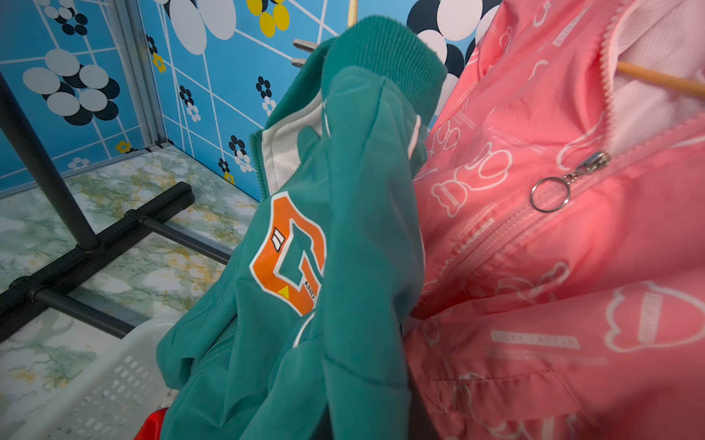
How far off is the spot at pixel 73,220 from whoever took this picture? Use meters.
approx. 0.382 m
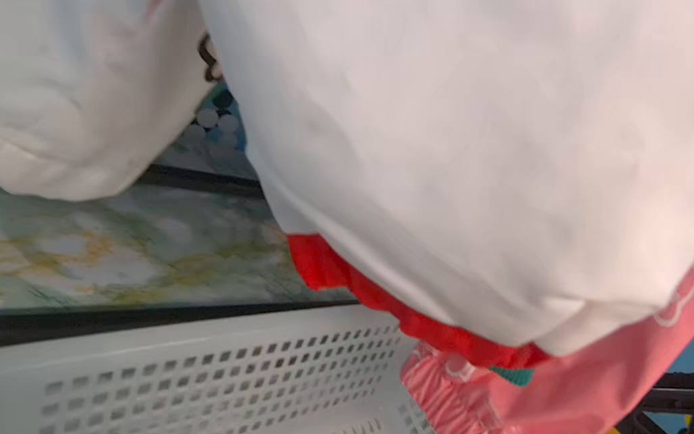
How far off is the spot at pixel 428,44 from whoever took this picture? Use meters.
approx. 0.091 m
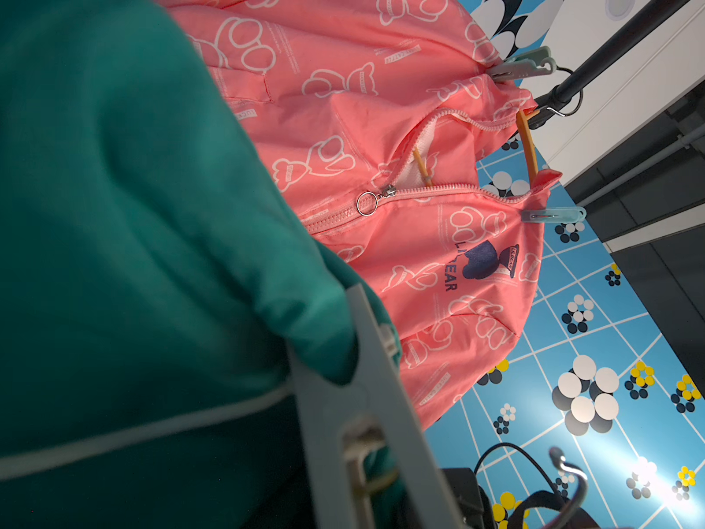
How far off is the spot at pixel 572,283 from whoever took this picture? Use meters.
approx. 0.641 m
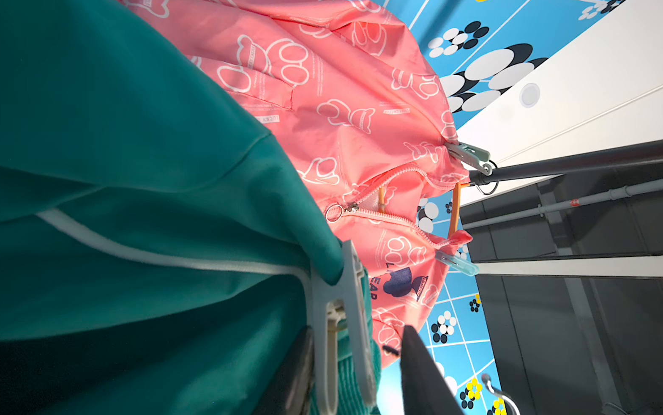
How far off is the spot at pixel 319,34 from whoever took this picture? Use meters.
approx. 0.260 m
